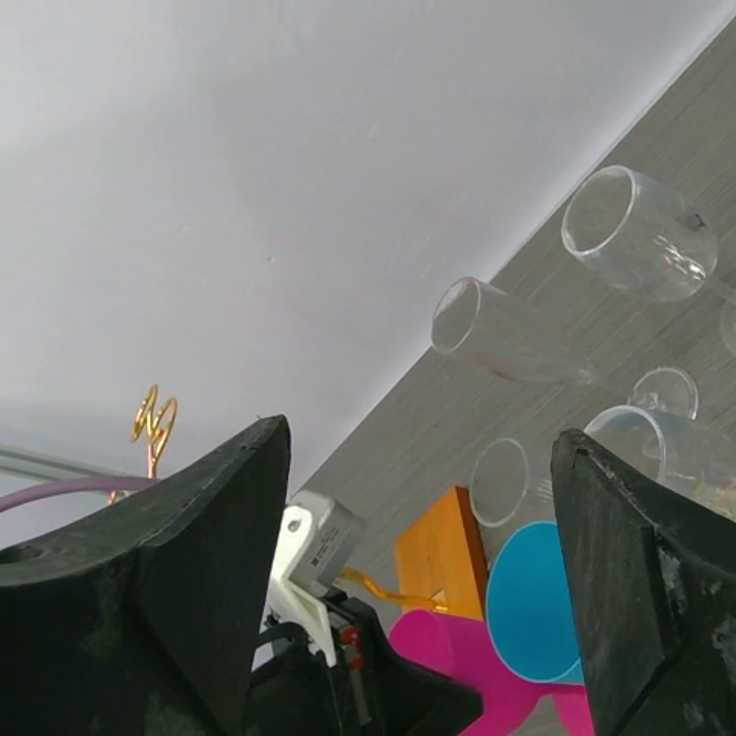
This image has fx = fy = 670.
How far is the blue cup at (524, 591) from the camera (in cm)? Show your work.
Actual span ≈ 8.0 cm
Edges: (515, 533), (540, 683)
Apparent span = sqrt((540 - 515)^2 + (683 - 533)^2) = 152 px
Distance = focal length * actual span / apparent span = 670 * 8.0 / 152 = 35.3 cm
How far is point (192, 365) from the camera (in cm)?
87.8
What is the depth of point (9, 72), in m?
0.590
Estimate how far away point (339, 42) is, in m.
0.608
